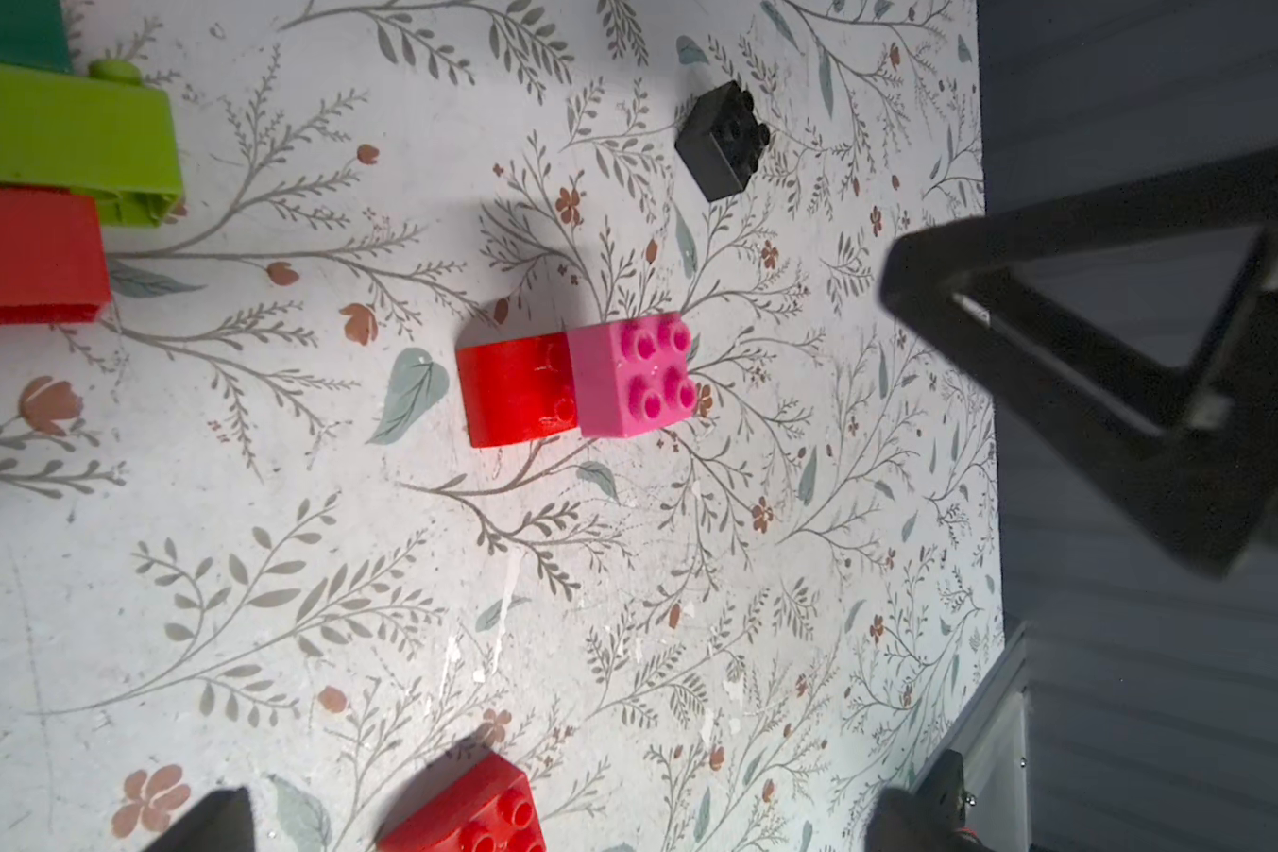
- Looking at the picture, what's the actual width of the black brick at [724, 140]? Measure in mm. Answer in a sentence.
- The span of the black brick at [724, 140] from edge to edge is 39 mm.
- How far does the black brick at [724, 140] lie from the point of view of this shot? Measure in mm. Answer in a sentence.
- The range from the camera to the black brick at [724, 140] is 272 mm.
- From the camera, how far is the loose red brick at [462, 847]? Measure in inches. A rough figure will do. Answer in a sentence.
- The estimated depth of the loose red brick at [462, 847] from the camera is 8 in.
